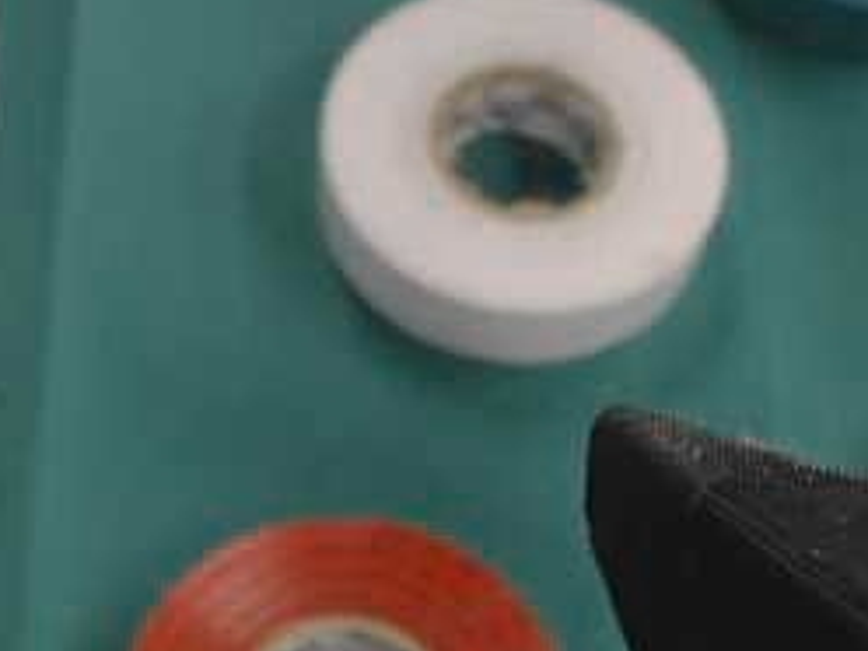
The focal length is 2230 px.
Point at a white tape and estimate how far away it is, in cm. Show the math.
Location: (558, 260)
Edges: (323, 173), (726, 173)
Size in the image = 726 - 323 = 403 px
Physical size ≈ 7.5 cm
Depth = focal length * physical size / size in the image = 2230 * 7.5 / 403 = 41.5 cm
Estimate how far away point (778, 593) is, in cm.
12.7
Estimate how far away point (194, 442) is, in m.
0.41
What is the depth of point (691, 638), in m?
0.14
